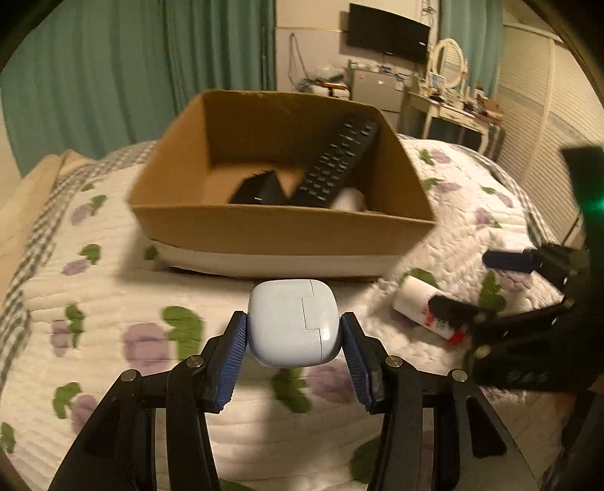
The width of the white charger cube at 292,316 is 0.04 m.
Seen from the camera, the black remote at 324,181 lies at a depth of 0.23 m.
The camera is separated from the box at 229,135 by 0.26 m.
